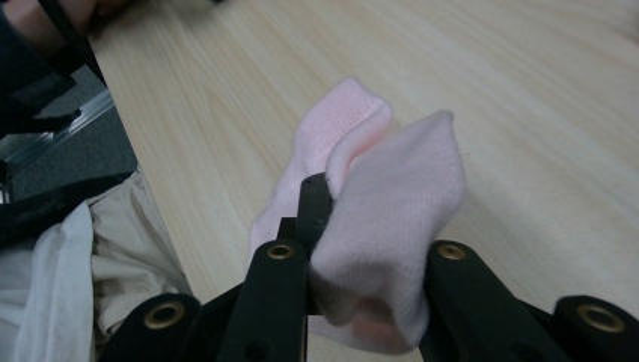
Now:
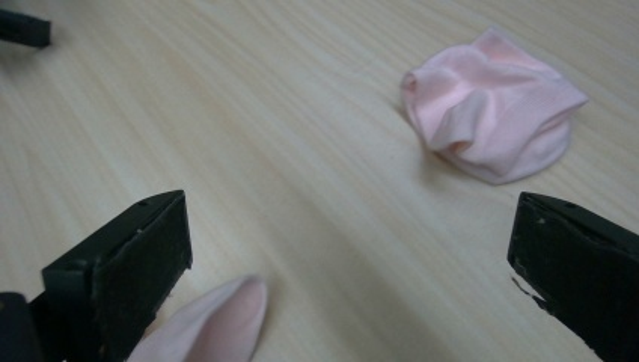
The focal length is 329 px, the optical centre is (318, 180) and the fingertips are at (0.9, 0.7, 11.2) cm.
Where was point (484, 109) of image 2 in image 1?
out of view
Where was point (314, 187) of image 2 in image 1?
[525, 124]
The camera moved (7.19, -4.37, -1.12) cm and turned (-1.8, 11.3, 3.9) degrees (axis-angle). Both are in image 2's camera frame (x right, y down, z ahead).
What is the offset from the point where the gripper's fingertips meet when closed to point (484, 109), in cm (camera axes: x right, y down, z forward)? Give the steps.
Match in image 1: out of view, so can't triangulate
Depth ≈ 17.8 cm
Right of the camera = (x - centre x) · depth / focal length = (484 - 318) · 17.8 / 329 = 9.0 cm
Down from the camera = (y - centre y) · depth / focal length = (109 - 180) · 17.8 / 329 = -3.8 cm
Offset = (right, down, depth) - fingertips = (9.0, -3.8, 17.8) - (0.9, 0.7, 11.2) = (8.1, -4.5, 6.6) cm
If I closed now, would that point be between the fingertips? no
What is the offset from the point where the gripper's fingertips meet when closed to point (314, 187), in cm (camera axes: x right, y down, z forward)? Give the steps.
Match in image 1: (525, 124)
Lens distortion: small
Without the rotation = (525, 124) rotated by (1.8, -11.3, -3.9) degrees = (440, 108)
Shift in x = 440 - 314 = 126 px
Pixels from centre = 440 - 318 = 122 px
Depth = (focal length · move right - pixels from centre · move ahead) / shift = (329 · 7.19 - 122 · (-1.12)) / 126 = (2365.51 - (-136.64)) / 126 = 2502.15 / 126 = 19.9 cm
Right of the camera = (x - centre x) · depth / focal length = (314 - 318) · 19.9 / 329 = -0.2 cm
Down from the camera = (y - centre y) · depth / focal length = (187 - 180) · 19.9 / 329 = 0.4 cm
Offset = (right, down, depth) - fingertips = (-0.2, 0.4, 19.9) - (0.9, 0.7, 11.2) = (-1.1, -0.3, 8.7) cm
If I closed now, would that point be between the fingertips? no
